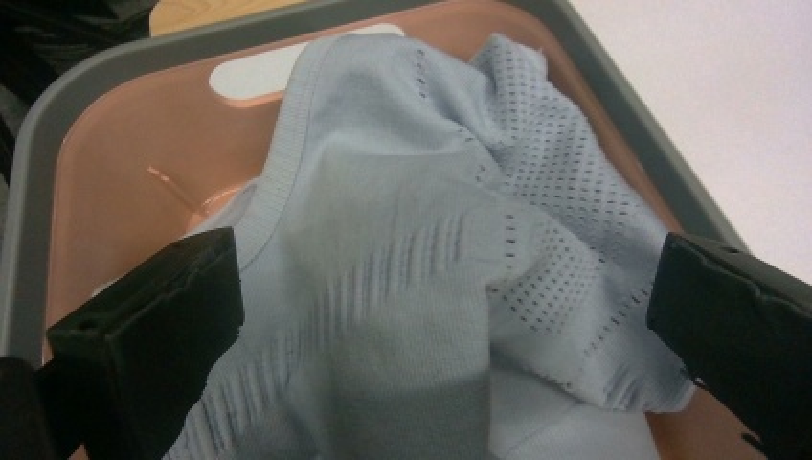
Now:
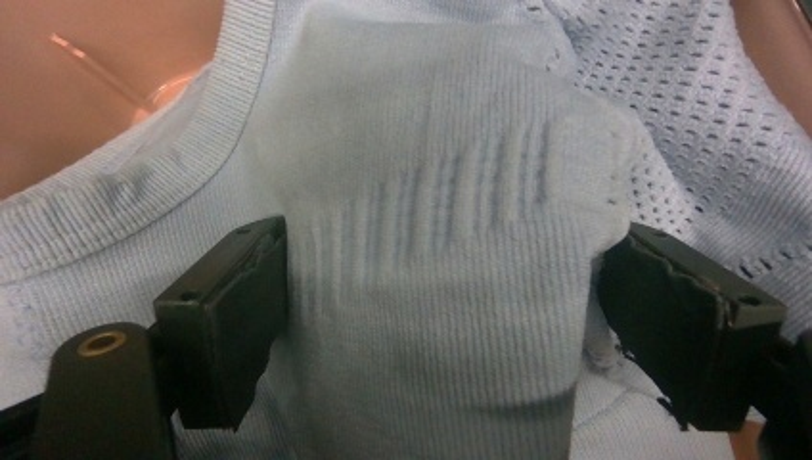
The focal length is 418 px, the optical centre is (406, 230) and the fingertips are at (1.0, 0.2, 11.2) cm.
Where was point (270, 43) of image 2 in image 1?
[299, 166]
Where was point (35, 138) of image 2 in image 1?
[132, 237]
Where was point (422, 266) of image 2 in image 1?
[393, 301]
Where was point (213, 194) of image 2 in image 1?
[258, 267]
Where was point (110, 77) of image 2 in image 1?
[181, 193]
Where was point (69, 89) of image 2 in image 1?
[154, 202]
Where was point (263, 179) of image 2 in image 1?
[293, 255]
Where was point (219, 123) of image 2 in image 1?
[262, 218]
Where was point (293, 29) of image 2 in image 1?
[315, 158]
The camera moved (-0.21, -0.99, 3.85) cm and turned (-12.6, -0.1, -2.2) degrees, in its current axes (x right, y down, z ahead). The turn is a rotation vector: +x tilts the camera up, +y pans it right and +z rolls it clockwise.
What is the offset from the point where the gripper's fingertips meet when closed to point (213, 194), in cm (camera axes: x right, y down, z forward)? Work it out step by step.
In image 1: (258, 267)
Lens distortion: small
With the camera's turn undone = (258, 267) rotated by (12.6, 0.1, 2.2) degrees = (258, 169)
Shift in x = 258 − 213 = 45 px
Pixels from centre = 258 − 406 = -148 px
Depth = (focal length × move right − pixels from centre × move ahead) / shift = (418 × (-0.21) − (-148) × 3.85) / 45 = (-87.78 − (-569.8)) / 45 = 482.02 / 45 = 10.7 cm
Right of the camera = (x − centre x) × depth / focal length = (213 − 406) × 10.7 / 418 = -4.9 cm
Down from the camera = (y − centre y) × depth / focal length = (194 − 230) × 10.7 / 418 = -0.9 cm
From the fingertips = (right, down, depth) − fingertips = (-4.9, -0.9, 10.7) − (1.0, 0.2, 11.2) = (-5.9, -1.1, -0.5) cm
If I closed now, would that point be between the fingertips? no
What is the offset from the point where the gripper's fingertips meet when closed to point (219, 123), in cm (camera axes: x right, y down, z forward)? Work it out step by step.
In image 1: (262, 218)
Lens distortion: small
With the camera's turn undone = (262, 218) rotated by (12.6, 0.1, 2.2) degrees = (261, 118)
Shift in x = 261 − 219 = 42 px
Pixels from centre = 261 − 406 = -145 px
Depth = (focal length × move right − pixels from centre × move ahead) / shift = (418 × (-0.21) − (-145) × 3.85) / 42 = (-87.78 − (-558.25)) / 42 = 470.47 / 42 = 11.2 cm
Right of the camera = (x − centre x) × depth / focal length = (219 − 406) × 11.2 / 418 = -5.0 cm
Down from the camera = (y − centre y) × depth / focal length = (123 − 230) × 11.2 / 418 = -2.9 cm
From the fingertips = (right, down, depth) − fingertips = (-5.0, -2.9, 11.2) − (1.0, 0.2, 11.2) = (-6.0, -3.1, 0.0) cm
If I closed now, would that point be between the fingertips? no
